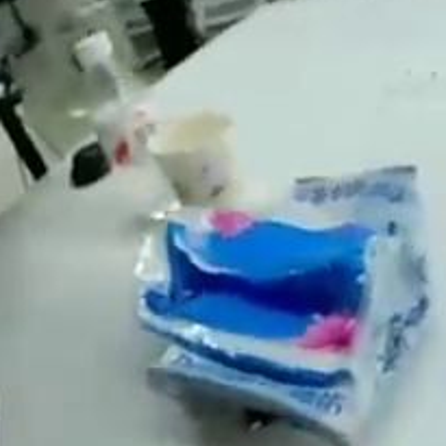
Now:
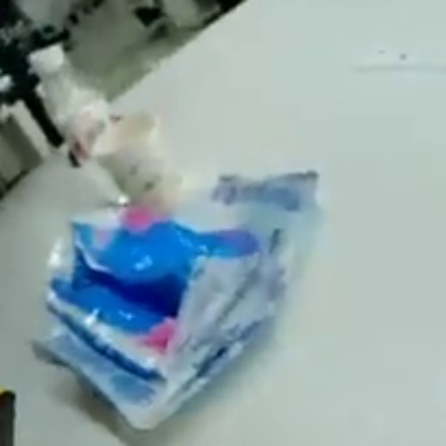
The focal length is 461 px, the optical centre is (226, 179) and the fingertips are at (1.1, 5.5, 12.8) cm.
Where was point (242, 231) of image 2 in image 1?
[356, 226]
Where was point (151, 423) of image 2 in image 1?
[355, 432]
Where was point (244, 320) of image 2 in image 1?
[404, 308]
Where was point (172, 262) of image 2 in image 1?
[307, 256]
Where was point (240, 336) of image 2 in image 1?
[407, 323]
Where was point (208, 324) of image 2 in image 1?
[382, 314]
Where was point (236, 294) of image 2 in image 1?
[398, 281]
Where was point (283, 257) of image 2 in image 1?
[417, 246]
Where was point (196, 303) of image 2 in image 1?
[378, 291]
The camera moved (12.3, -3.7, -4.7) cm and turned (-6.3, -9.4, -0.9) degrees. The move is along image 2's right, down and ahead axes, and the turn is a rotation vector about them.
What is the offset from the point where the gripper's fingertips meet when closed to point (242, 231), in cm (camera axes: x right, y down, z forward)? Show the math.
Match in image 1: (356, 226)
Lens distortion: small
Without the rotation = (356, 226) rotated by (6.3, 9.4, 0.9) degrees = (441, 179)
Parallax in x = 441 - 242 = 199 px
Pixels from centre = 441 - 226 = 215 px
Depth = (focal length · move right - pixels from centre · move ahead) / parallax = (461 · 12.3 - 215 · (-4.7)) / 199 = (5670.3 - (-1010.5)) / 199 = 6680.8 / 199 = 33.6 cm
Right of the camera = (x - centre x) · depth / focal length = (242 - 226) · 33.6 / 461 = 1.2 cm
Down from the camera = (y - centre y) · depth / focal length = (231 - 179) · 33.6 / 461 = 3.8 cm
Offset = (right, down, depth) - fingertips = (1.2, 3.8, 33.6) - (1.1, 5.5, 12.8) = (0.1, -1.7, 20.8) cm
Between the fingers? no
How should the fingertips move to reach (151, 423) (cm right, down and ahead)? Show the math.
Match in image 1: (355, 432)
Lens distortion: too large to triangulate
Estimated depth ≈ 21.8 cm
Right of the camera ≈ -4.0 cm
Down from the camera ≈ 12.9 cm
Offset = (right, down, depth) - fingertips = (-4.0, 12.9, 21.8) - (1.1, 5.5, 12.8) = (-5.1, 7.4, 9.0) cm
Between the fingers? no
